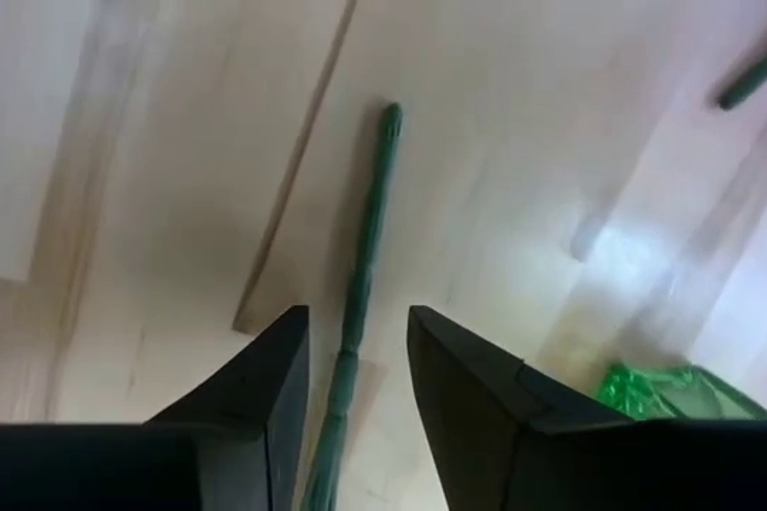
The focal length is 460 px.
In the left-right direction, the green stem is displaced from the claw by 2mm to the left.
The lateral offset of the green vase from the gripper fingertips is 90mm to the right.
In the camera picture, the jaws need to travel toward the green vase by going down.
The gripper's remaining advance to be level with the green stem is 7mm.
In the gripper's frame, the green stem sits relative to its pointing line, up or down, at 9mm up.
